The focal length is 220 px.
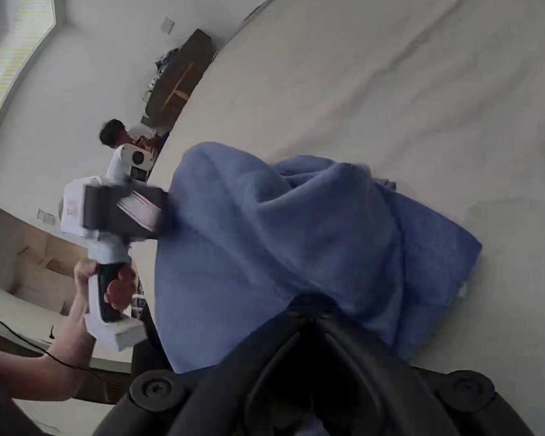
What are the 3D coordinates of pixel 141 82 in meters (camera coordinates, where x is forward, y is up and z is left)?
(1.910, 1.399, 1.494)

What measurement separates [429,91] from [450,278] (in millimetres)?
113

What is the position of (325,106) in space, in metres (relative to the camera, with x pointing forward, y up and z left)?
(0.173, 0.095, -0.043)

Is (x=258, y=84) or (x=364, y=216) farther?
(x=258, y=84)

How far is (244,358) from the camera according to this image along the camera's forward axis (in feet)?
0.21

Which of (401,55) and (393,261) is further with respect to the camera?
(401,55)

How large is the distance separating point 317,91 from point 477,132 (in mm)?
153

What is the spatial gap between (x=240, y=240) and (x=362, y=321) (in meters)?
0.07

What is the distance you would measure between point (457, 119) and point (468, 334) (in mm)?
109

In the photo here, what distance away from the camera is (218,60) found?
87.6 centimetres

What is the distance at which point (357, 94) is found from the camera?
0.487 feet

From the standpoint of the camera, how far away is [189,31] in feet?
4.37

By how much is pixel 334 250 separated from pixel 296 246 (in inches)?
0.66

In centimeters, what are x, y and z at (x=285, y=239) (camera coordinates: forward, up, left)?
(9.8, -0.9, -0.5)

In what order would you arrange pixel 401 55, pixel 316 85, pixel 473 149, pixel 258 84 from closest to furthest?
pixel 473 149, pixel 401 55, pixel 316 85, pixel 258 84

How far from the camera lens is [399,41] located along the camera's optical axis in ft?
0.42

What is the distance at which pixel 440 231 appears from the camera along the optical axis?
0.08m

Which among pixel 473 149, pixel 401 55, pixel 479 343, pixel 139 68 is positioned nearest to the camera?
pixel 479 343

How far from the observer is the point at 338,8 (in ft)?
0.76

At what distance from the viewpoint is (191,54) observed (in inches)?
52.58

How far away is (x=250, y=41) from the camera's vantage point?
1.782 ft

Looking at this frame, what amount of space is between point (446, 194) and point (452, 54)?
10.9 centimetres
